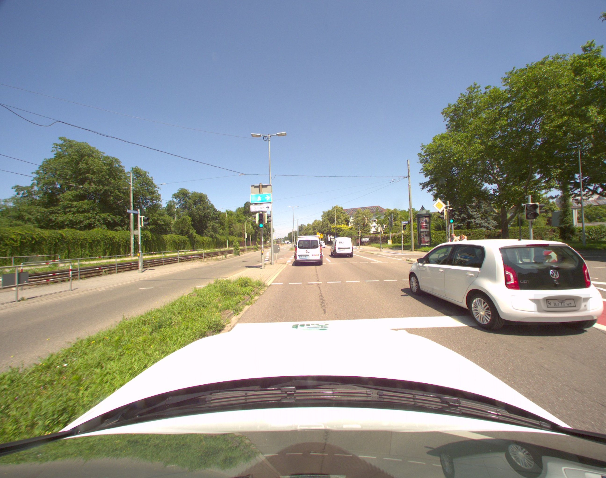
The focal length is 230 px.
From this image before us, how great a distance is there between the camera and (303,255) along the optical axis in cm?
1334

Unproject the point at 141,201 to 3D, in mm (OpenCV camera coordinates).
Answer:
(-21645, -4638, 29579)

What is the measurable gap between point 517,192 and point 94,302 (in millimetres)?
33073

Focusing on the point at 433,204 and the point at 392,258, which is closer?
the point at 433,204

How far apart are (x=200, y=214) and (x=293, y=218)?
70.8ft

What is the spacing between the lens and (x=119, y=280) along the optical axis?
10.0 m

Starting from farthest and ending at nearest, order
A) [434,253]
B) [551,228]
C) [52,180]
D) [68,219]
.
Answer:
[551,228] > [52,180] > [68,219] > [434,253]

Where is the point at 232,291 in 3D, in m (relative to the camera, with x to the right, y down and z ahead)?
(-1.86, 1.32, 5.64)

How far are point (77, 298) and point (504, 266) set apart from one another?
1068 cm

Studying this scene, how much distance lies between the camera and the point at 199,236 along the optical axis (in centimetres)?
4833

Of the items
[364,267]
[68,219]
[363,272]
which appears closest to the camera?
[363,272]

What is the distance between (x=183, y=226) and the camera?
4174cm

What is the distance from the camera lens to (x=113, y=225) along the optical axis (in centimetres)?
2880

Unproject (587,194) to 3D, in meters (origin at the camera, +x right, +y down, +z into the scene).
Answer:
(31.68, -4.85, 25.63)

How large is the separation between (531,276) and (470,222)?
49.1 metres

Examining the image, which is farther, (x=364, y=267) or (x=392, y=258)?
(x=392, y=258)

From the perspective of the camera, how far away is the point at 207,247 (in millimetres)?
51580

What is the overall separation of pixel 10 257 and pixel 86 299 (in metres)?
18.4

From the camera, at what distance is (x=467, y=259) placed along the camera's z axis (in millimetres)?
4362

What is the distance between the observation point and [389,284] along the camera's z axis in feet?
24.6

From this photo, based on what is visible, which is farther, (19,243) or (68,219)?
(68,219)

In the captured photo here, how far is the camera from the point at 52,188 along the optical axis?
29368 mm

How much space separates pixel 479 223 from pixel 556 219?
47.8ft
